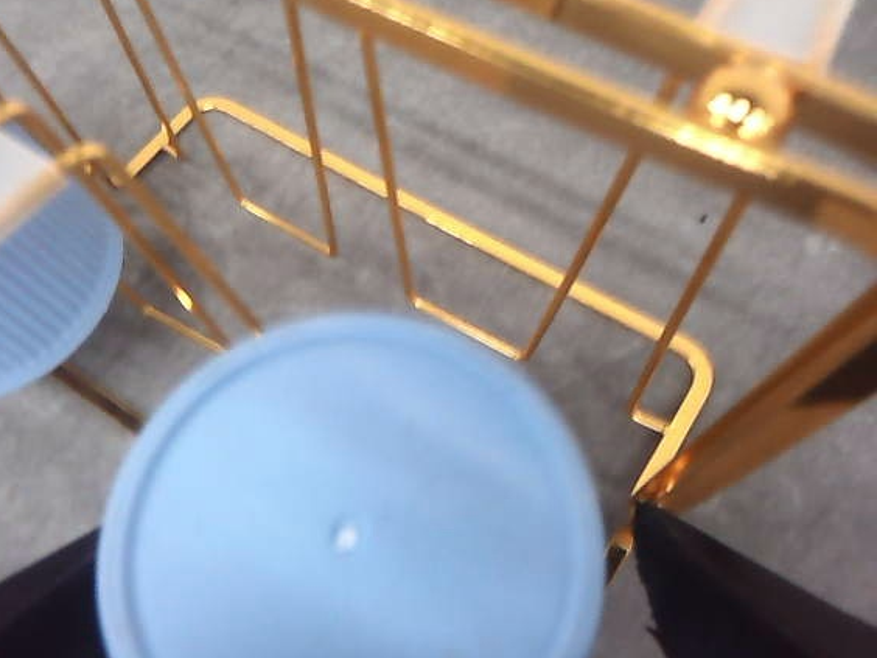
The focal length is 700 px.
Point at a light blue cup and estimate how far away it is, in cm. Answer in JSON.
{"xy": [353, 542], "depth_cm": 8.0}
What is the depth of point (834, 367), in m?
0.087
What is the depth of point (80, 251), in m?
0.201
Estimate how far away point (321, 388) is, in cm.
8.7
